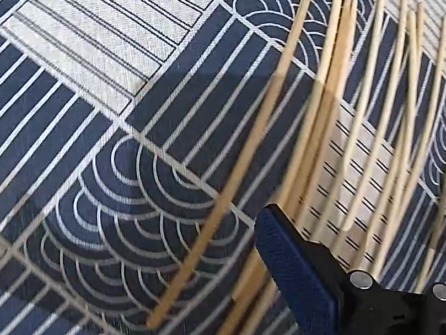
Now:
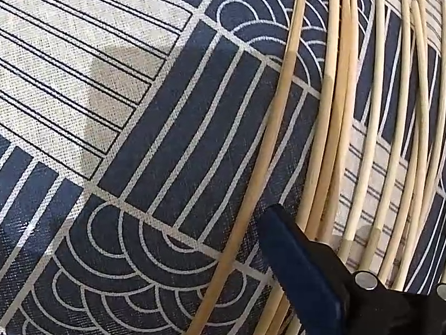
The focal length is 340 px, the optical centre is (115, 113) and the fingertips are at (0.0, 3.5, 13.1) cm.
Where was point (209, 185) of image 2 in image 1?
[214, 133]
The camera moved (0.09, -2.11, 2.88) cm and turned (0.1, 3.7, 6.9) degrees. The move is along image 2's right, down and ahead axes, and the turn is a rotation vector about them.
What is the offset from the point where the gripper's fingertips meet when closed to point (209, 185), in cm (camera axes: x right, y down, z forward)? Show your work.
Same point in image 1: (214, 133)
Lens distortion: small
Corrected for the turn = (214, 133) rotated by (-0.1, -3.7, -6.9) degrees = (192, 123)
Parallax in y = 123 − 185 = -62 px
Pixels from centre = 123 − 113 = 10 px
Depth = (focal length × move down − pixels from centre × move ahead) / parallax = (340 × (-2.11) − 10 × 2.88) / (-62) = (-717.4 − 28.8) / (-62) = -746.2 / (-62) = 12.0 cm
Right of the camera ≈ 3.5 cm
Down from the camera ≈ 2.7 cm
Offset = (right, down, depth) − fingertips = (3.5, 2.7, 12.0) − (0.0, 3.5, 13.1) = (3.5, -0.8, -1.1) cm
Between the fingers? maybe
